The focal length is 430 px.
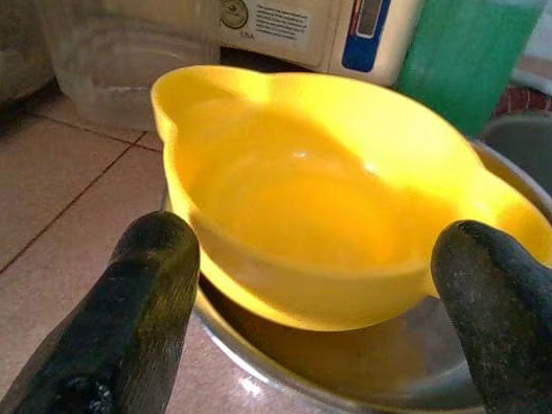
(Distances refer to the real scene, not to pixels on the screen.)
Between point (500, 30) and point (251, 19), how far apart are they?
13.7cm

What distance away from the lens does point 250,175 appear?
186mm

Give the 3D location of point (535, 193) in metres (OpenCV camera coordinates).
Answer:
(0.110, -0.006, 0.174)

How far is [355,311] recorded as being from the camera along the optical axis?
121mm

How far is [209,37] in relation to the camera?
252 mm

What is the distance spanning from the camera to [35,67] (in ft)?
0.701

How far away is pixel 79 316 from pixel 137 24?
8.26 inches

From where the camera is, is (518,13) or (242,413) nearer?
(242,413)

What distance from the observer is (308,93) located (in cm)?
18.7

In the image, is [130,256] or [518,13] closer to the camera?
[130,256]

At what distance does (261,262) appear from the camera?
112 millimetres

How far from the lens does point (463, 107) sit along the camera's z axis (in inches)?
9.61

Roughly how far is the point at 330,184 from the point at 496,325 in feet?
0.407

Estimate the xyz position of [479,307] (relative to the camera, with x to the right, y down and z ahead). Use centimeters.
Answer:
(4.0, 2.0, 8.1)

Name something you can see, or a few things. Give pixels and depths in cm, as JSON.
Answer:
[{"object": "yellow bowl", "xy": [341, 228], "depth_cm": 18.1}, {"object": "steel dish", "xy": [394, 387], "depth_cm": 14.2}]

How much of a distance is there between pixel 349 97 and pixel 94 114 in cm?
13.9

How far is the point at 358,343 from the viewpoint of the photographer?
15.1cm

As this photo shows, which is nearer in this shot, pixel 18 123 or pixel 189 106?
pixel 189 106
